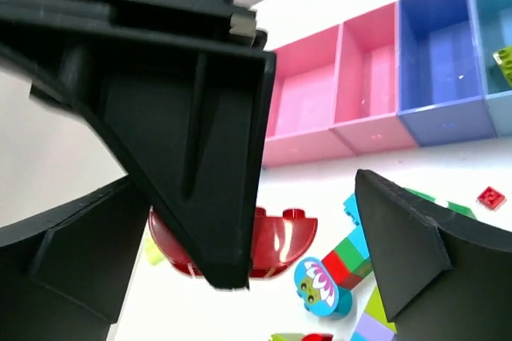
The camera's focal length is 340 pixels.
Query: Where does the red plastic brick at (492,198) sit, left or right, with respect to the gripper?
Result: Right.
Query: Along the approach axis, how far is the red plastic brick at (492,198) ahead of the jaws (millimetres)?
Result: 73 mm.
